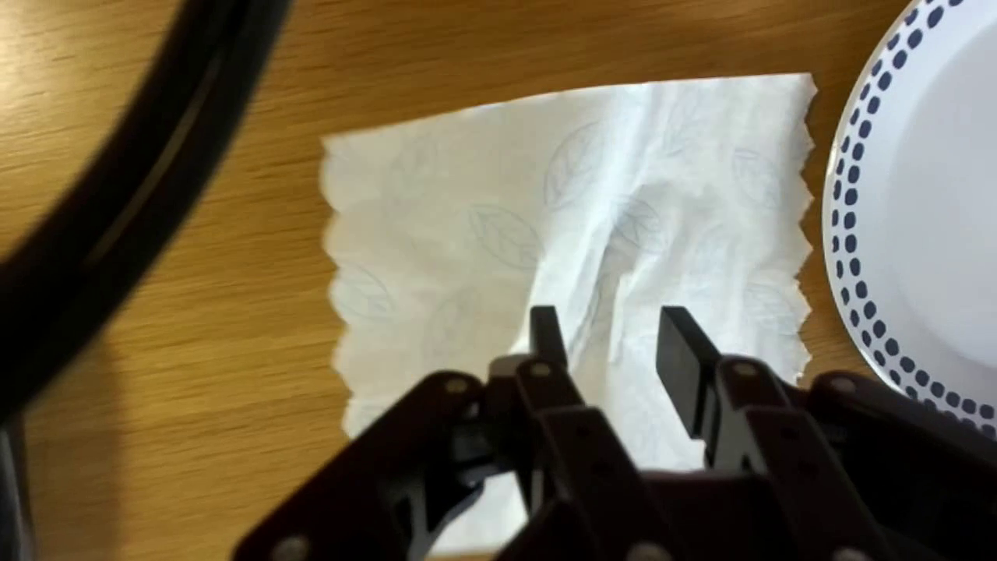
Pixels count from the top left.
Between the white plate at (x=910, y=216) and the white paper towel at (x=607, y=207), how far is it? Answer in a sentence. The straight-line distance between the white paper towel at (x=607, y=207) and the white plate at (x=910, y=216) is 15.5 centimetres.
